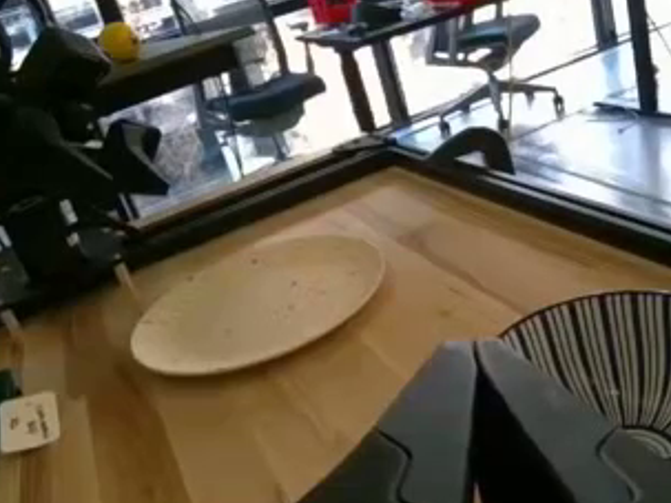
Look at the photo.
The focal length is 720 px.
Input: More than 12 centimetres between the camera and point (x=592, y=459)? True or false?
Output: False
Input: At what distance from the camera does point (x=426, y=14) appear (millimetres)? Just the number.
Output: 2527
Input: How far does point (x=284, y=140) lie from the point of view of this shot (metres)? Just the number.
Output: 3.615
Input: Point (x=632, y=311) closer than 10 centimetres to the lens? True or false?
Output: False
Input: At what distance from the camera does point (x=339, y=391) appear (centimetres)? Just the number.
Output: 44.1
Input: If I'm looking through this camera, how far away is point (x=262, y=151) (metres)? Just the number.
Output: 3.613
